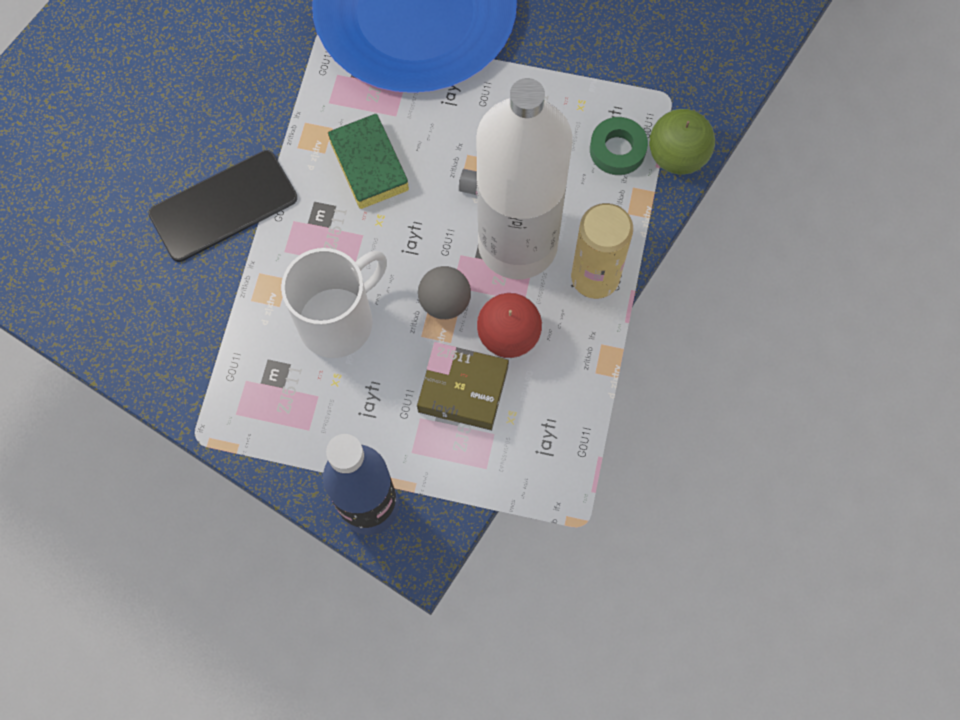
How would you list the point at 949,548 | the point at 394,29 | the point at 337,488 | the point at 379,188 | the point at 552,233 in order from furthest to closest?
the point at 949,548, the point at 394,29, the point at 379,188, the point at 552,233, the point at 337,488

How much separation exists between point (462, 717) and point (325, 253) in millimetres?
953

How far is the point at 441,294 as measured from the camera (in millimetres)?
1238

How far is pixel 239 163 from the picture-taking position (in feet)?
4.39

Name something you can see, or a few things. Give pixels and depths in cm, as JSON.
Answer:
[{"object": "ball", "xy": [444, 292], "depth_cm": 123.8}, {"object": "box", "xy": [463, 386], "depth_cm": 123.3}]

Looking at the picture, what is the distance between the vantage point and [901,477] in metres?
1.99

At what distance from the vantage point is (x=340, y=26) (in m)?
1.39

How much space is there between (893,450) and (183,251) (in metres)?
1.26

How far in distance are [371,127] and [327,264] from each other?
194 mm

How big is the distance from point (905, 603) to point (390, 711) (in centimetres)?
84.1

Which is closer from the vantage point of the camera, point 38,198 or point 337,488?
point 337,488

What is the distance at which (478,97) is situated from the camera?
1.37 m

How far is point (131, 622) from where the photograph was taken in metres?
1.92

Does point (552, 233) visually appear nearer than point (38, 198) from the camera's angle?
Yes

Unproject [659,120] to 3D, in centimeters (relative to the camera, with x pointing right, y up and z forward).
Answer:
(19.6, 26.1, 130.6)

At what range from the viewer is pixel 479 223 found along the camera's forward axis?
1237mm

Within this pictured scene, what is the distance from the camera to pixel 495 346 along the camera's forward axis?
1.23 metres

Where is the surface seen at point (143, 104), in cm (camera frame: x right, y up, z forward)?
(-38.6, 29.3, 137.2)
